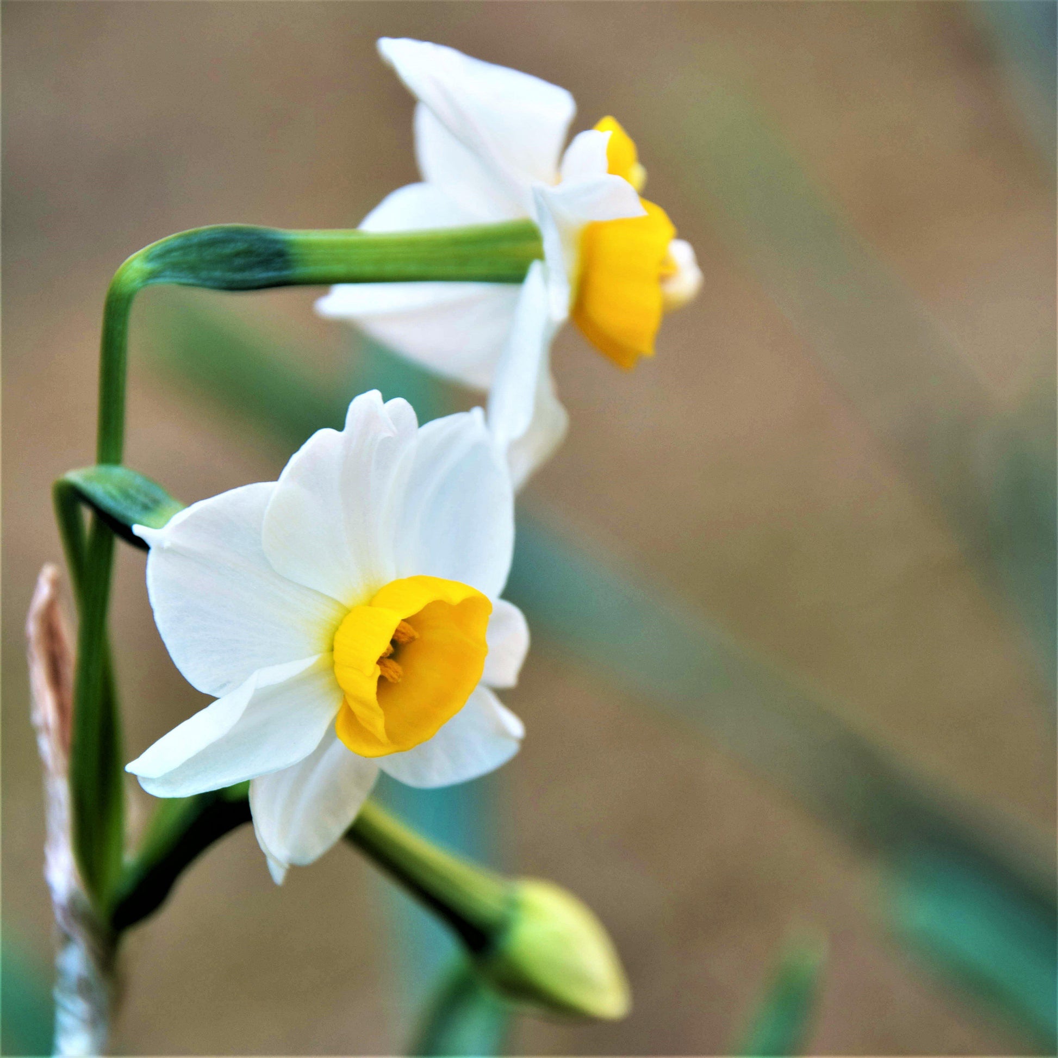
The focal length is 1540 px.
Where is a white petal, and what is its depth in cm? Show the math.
Location: (528, 384)
Opposite edges: (517, 488), (534, 261)
Size in pixels = sqrt((534 - 517)**2 + (488 - 261)**2) = 228 px
Physical size ~ 1.7 cm
Depth = focal length * physical size / size in pixels = 1540 * 1.7 / 228 = 11.5 cm
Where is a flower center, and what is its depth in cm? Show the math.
Location: (626, 268)
Opposite edges: (623, 365), (627, 135)
Size in pixels = sqrt((627 - 623)**2 + (365 - 135)**2) = 230 px
Physical size ~ 1.8 cm
Depth = focal length * physical size / size in pixels = 1540 * 1.8 / 230 = 12.1 cm
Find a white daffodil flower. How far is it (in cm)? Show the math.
Location: (343, 624)
Opposite edges: (254, 827), (461, 412)
Size in pixels = sqrt((461 - 254)**2 + (827 - 412)**2) = 464 px
Physical size ~ 3.1 cm
Depth = focal length * physical size / size in pixels = 1540 * 3.1 / 464 = 10.3 cm
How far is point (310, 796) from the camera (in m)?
0.105
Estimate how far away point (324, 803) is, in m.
0.106
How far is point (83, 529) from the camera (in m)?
0.110
